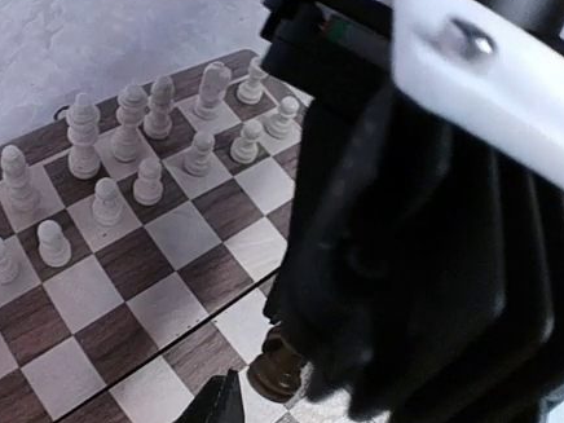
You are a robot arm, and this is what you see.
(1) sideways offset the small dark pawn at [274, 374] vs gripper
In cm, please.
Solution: Relative to the jaws, the side-to-side position of the small dark pawn at [274, 374] is 1.5 cm to the left.
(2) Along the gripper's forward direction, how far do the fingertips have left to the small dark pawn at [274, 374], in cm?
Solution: The gripper's remaining advance to be level with the small dark pawn at [274, 374] is 2.1 cm.
